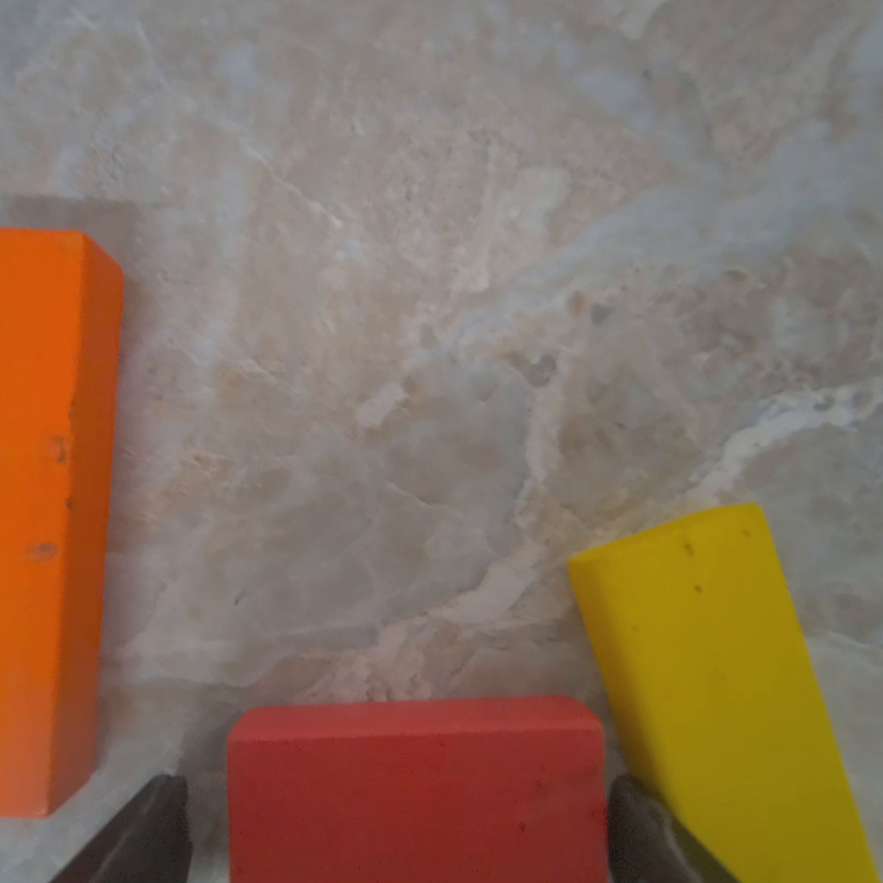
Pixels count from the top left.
how much left or right till im lined up with the short red block
I need it in mm.
4 mm right, approximately.
What's the z-distance of the short red block from the camera? I need it in mm.
Around 88 mm.
